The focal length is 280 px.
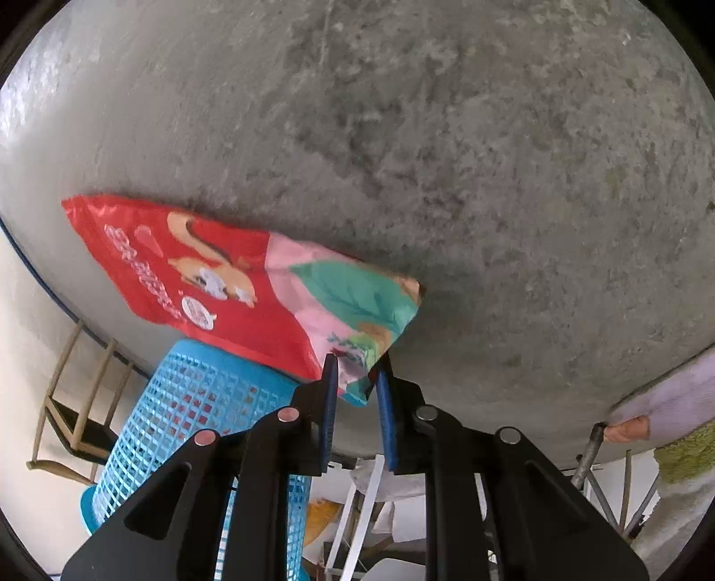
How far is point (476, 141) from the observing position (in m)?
0.066

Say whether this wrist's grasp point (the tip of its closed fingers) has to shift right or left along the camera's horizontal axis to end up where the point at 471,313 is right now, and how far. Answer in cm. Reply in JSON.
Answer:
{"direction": "right", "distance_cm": 5.6}

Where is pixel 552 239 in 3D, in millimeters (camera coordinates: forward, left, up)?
(83, -75, 21)

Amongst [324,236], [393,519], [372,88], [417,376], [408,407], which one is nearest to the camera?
[372,88]

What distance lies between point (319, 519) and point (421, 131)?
185.6 cm

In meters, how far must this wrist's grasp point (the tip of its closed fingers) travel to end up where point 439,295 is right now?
0.053

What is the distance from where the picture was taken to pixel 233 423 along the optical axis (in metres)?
0.178

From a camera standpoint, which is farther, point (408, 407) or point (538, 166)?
point (408, 407)

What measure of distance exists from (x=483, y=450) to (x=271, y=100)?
0.125 m

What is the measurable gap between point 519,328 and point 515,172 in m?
0.087

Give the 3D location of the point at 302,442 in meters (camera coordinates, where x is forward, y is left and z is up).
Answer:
(0.071, 0.015, -0.043)

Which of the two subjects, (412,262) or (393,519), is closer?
(412,262)

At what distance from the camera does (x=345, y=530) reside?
0.987 m

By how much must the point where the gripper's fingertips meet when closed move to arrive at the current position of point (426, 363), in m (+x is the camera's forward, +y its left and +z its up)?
(0.045, -0.047, -0.009)

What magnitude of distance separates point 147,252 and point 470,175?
0.572 feet

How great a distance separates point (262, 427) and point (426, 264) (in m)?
0.086

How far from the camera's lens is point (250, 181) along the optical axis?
96 millimetres

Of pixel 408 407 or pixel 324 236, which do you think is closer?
pixel 408 407

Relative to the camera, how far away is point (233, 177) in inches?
3.76

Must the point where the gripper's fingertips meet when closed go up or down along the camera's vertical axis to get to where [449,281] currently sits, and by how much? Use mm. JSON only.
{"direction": "up", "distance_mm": 42}

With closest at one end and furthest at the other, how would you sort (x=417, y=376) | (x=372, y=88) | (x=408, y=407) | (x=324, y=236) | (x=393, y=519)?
(x=372, y=88), (x=408, y=407), (x=324, y=236), (x=417, y=376), (x=393, y=519)

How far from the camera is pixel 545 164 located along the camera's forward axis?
0.063m

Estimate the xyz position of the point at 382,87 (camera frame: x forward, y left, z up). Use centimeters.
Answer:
(6.0, -0.8, 5.7)

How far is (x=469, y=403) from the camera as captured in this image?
21.6 centimetres

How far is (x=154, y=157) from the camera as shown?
9.1 cm

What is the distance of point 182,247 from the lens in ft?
0.406

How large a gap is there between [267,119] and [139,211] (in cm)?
9.6
